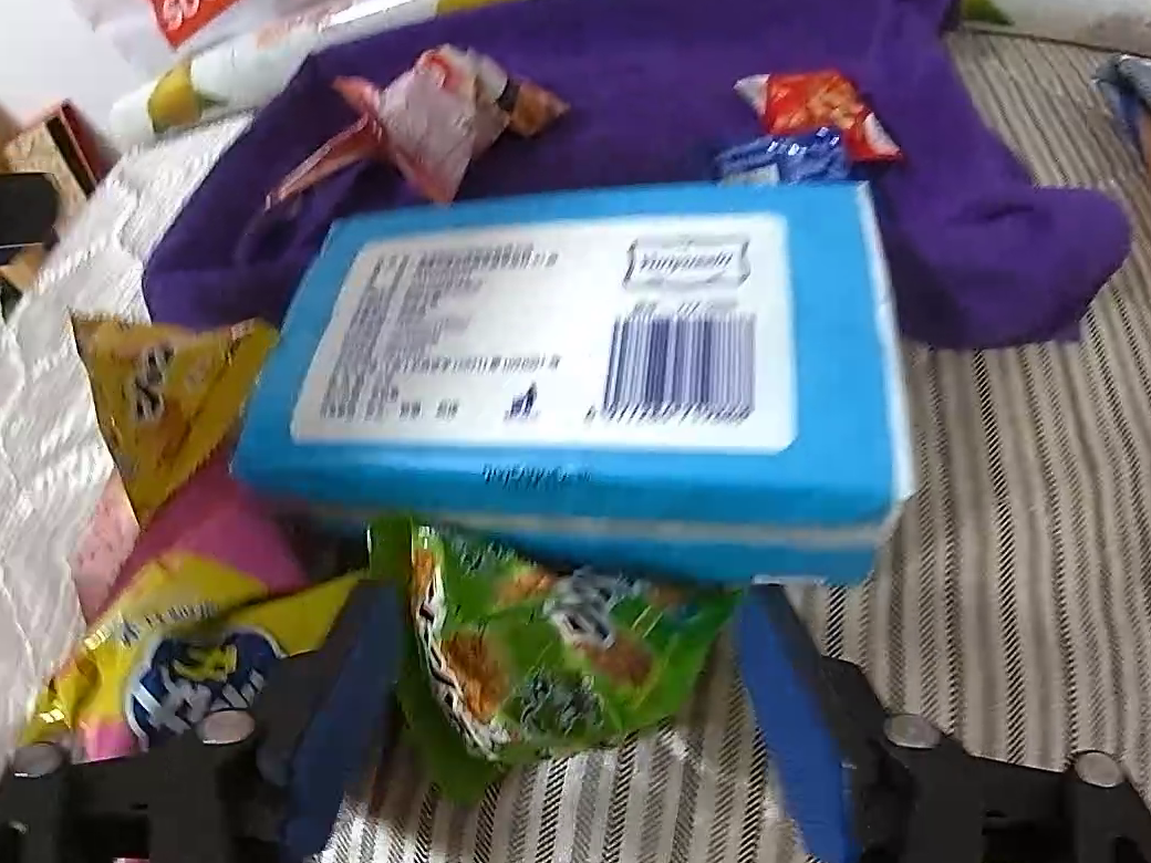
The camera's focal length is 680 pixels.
How far is the green snack packet near 543,664 from the yellow bag near 167,376 in inches?
=> I'd say 5.2 inches.
I'd like to know the width of the blue box near 589,376. [inches]
=> Something like 3.6 inches.
The blue box near 589,376 — depth in inches?
=> Roughly 5.5 inches.
Which lies at a shorter distance from the camera: the yellow bag near 167,376 or the green snack packet near 543,664?
=> The green snack packet, by the look of it.
